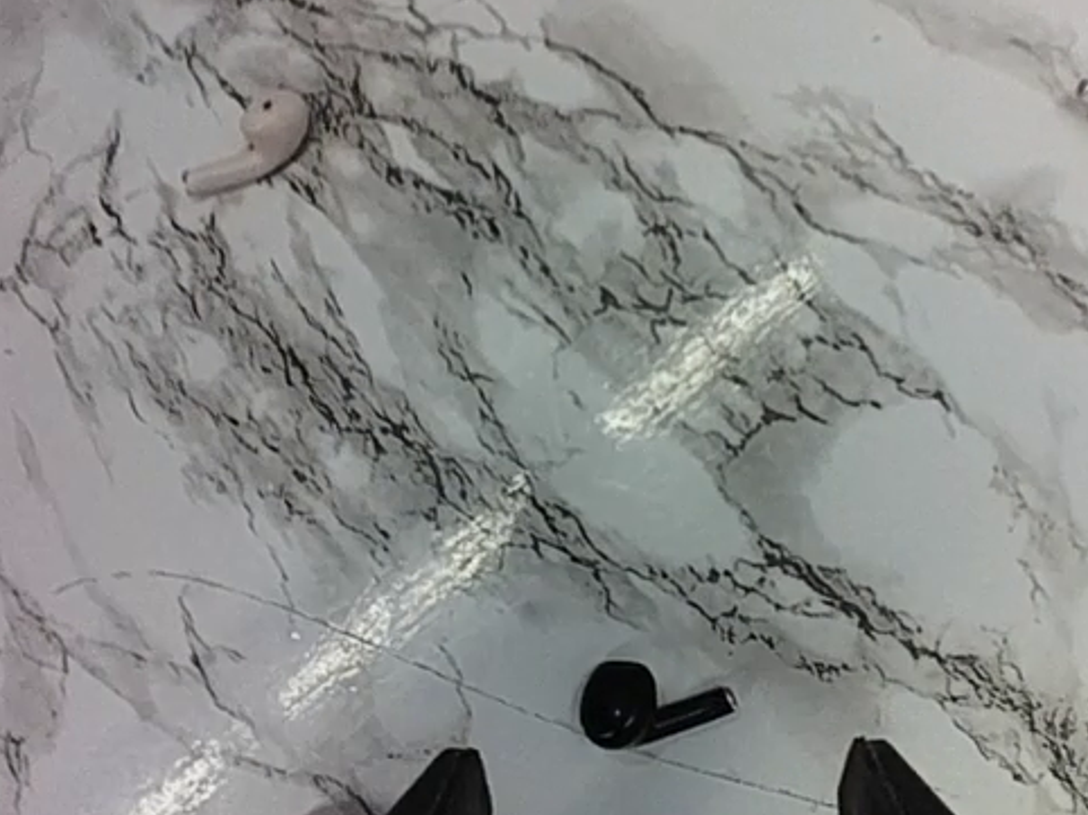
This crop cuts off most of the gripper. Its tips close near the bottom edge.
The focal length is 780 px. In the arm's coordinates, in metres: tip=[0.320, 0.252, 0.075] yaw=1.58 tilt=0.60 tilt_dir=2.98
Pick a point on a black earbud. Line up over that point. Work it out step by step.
Black earbud: pixel (621, 714)
Going straight down, the gripper lands at: (635, 693)
Gap right in the picture ≈ -0.002 m
Gap up in the picture ≈ -0.004 m
Picture right, in the arm's axes = (cos(yaw), sin(yaw)) = (cos(1.58), sin(1.58)) = (-0.009, 1.000)
Picture up, in the arm's axes = (-sin(yaw), cos(yaw)) = (-1.000, -0.009)
Move = gap right × picture right + gap up × picture up = -0.002 × (-0.009, 1.000) + (-0.004) × (-1.000, -0.009) = (0.004, -0.002) m
Target = tip + move = (0.320, 0.252) + (0.004, -0.002) = (0.324, 0.250) m
Distance to move = √(0.004² + (-0.002)²) = 0.004 m
Lined up to begin with (within 0.02 m)? 0.004 < 0.02, so yes
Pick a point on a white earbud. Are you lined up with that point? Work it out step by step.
White earbud: pixel (276, 120)
Going straight down, the gripper lands at: (635, 693)
Gap right in the picture ≈ -0.076 m
Gap up in the picture ≈ 0.116 m
Picture right, in the arm's axes = (cos(yaw), sin(yaw)) = (cos(1.58), sin(1.58)) = (-0.009, 1.000)
Picture up, in the arm's axes = (-sin(yaw), cos(yaw)) = (-1.000, -0.009)
Move = gap right × picture right + gap up × picture up = -0.076 × (-0.009, 1.000) + 0.116 × (-1.000, -0.009) = (-0.115, -0.077) m
Target = tip + move = (0.320, 0.252) + (-0.115, -0.077) = (0.205, 0.175) m
Distance to move = √((-0.115)² + (-0.077)²) = 0.138 m
Lined up (within 0.02 m)? 0.138 ≥ 0.02, so no
